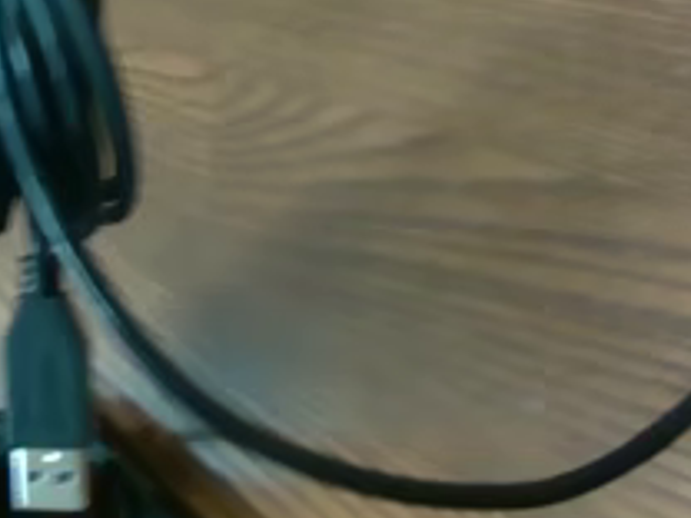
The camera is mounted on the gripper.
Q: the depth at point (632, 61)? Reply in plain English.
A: In camera coordinates, point (632, 61) has a depth of 0.399 metres.
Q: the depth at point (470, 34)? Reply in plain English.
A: In camera coordinates, point (470, 34) has a depth of 0.456 metres.
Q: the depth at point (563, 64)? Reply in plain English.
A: In camera coordinates, point (563, 64) has a depth of 0.420 metres.
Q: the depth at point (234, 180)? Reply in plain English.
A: In camera coordinates, point (234, 180) has a depth of 0.547 metres.
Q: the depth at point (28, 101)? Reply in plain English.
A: In camera coordinates, point (28, 101) has a depth of 0.178 metres.
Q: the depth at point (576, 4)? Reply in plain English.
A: In camera coordinates, point (576, 4) has a depth of 0.421 metres.
